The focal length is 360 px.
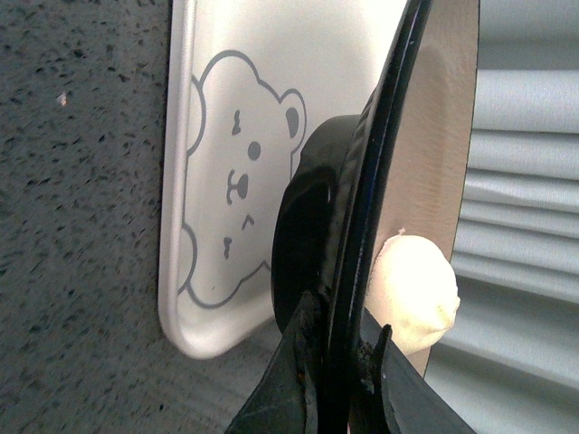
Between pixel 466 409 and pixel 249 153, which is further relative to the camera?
pixel 466 409

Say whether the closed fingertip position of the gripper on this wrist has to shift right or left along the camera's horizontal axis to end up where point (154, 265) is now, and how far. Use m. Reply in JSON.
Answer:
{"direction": "left", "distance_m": 0.057}

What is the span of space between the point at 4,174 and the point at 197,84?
0.067m

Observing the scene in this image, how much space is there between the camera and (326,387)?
0.230 feet

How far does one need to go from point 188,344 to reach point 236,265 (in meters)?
0.046

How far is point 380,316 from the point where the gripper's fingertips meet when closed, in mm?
59

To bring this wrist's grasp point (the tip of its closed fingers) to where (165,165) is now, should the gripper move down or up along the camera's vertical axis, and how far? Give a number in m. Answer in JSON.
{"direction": "up", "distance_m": 0.041}

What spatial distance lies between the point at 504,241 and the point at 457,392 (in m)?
0.182

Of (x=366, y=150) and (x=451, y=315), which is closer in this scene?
(x=366, y=150)

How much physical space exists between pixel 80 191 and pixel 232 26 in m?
0.084

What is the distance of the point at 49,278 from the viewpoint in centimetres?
9.9

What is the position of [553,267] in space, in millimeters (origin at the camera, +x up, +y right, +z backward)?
(-41, 238, -322)

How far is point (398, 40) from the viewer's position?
7.0cm

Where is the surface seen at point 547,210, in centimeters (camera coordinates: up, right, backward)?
(1.0, 23.0, -31.8)

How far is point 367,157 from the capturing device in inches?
2.64

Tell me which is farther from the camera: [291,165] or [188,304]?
[291,165]

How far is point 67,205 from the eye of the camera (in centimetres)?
9.9

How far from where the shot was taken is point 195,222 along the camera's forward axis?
0.461 feet

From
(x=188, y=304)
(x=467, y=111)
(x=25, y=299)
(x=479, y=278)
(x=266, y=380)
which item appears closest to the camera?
(x=266, y=380)

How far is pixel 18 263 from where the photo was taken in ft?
0.299

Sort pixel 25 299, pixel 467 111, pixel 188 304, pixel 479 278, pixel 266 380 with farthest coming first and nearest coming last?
pixel 479 278, pixel 467 111, pixel 188 304, pixel 25 299, pixel 266 380

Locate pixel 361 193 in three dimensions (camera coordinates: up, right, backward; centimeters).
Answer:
(0.5, 1.3, -6.7)

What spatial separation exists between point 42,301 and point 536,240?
374 millimetres

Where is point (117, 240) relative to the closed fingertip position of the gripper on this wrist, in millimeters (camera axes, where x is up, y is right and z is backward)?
(17, -64, -15)

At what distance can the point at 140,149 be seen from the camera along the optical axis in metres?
0.117

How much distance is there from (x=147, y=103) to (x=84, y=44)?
2.4 centimetres

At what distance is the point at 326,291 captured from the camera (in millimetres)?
83
